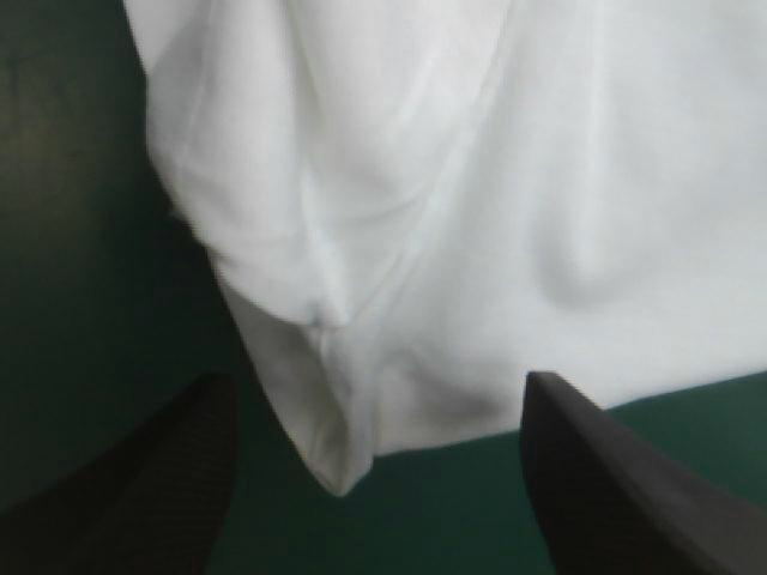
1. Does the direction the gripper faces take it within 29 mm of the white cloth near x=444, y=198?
no
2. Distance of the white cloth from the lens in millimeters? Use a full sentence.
The picture puts the white cloth at a depth of 122 mm.
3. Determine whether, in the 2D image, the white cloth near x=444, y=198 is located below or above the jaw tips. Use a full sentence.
The white cloth near x=444, y=198 appears above the jaw tips in the 2D image.
